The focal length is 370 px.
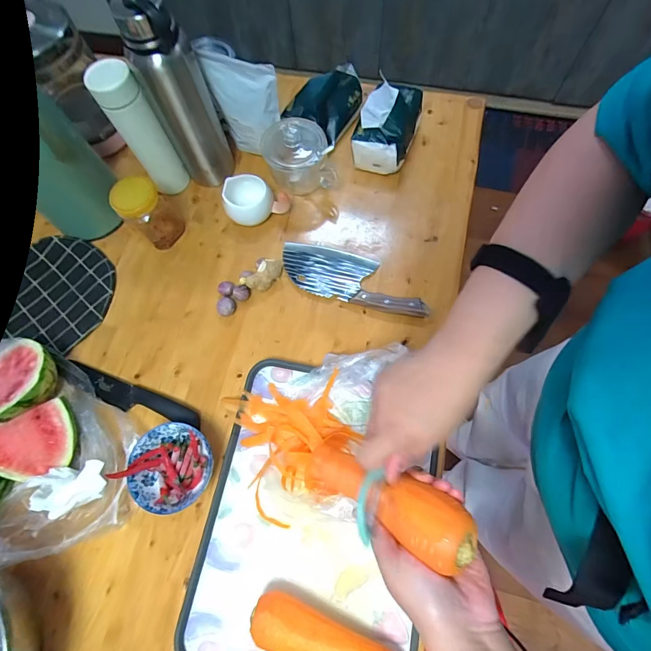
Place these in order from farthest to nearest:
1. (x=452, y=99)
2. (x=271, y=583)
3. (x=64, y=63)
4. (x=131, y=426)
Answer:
(x=452, y=99) → (x=64, y=63) → (x=131, y=426) → (x=271, y=583)

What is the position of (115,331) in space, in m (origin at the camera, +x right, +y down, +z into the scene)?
(-0.342, 0.009, 0.604)

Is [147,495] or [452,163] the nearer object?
[147,495]

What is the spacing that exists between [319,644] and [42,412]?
45.0cm

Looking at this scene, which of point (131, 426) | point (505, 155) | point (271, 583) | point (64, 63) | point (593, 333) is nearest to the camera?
point (593, 333)

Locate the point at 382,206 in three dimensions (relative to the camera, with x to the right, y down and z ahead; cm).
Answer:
(10.1, -21.1, 65.8)

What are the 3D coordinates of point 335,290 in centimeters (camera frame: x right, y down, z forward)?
(1.6, -5.8, 60.7)

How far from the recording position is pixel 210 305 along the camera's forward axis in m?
0.613

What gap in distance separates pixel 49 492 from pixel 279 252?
18.99 inches

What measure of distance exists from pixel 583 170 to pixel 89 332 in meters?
0.676

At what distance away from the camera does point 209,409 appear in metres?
0.554

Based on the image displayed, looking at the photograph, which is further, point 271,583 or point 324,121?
point 324,121

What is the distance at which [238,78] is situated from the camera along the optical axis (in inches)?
21.92

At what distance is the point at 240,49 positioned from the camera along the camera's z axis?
60.67 inches

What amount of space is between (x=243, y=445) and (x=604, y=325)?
1.437 feet

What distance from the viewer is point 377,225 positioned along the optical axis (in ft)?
2.115

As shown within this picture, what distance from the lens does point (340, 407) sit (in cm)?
52.9

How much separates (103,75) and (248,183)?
0.236 metres

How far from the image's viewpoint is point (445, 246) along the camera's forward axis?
62.1cm

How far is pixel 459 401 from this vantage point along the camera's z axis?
31.8 cm

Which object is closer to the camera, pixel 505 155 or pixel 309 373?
pixel 309 373

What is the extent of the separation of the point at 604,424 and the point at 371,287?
15.12 inches

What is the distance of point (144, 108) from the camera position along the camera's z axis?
554 mm
